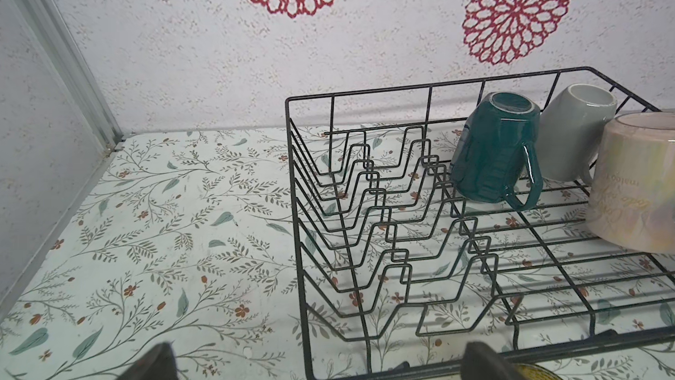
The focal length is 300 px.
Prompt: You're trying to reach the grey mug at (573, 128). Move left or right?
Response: right

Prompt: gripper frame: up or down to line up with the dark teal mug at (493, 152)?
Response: down

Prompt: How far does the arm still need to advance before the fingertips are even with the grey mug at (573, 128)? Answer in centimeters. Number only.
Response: 29.5

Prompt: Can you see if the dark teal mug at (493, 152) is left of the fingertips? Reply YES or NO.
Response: NO

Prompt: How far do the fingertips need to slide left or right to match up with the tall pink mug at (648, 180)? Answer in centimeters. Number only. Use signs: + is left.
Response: -30.5

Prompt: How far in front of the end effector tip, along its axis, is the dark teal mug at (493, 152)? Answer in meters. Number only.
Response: 0.269

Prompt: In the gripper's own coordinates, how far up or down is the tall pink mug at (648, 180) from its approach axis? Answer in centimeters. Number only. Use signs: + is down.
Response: 3.8

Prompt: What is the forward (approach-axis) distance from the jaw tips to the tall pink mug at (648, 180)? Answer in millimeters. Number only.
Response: 198

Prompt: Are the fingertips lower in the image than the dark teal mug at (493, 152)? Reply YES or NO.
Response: YES

